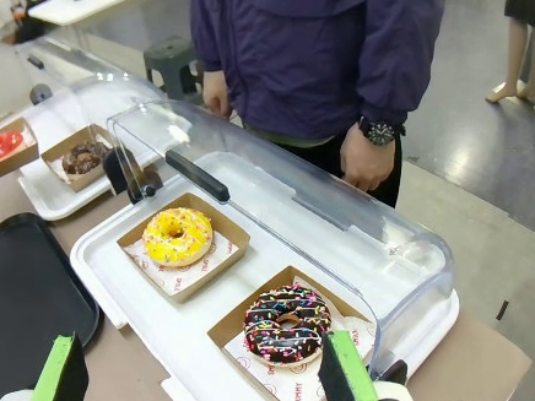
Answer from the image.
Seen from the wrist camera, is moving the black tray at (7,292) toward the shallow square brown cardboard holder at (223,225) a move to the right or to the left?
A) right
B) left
A) right
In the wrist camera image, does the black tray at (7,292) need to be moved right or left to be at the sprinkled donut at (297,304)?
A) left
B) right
B) right
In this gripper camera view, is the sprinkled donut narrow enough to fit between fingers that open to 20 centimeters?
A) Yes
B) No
A) Yes
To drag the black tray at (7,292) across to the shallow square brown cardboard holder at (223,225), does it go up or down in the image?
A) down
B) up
B) up
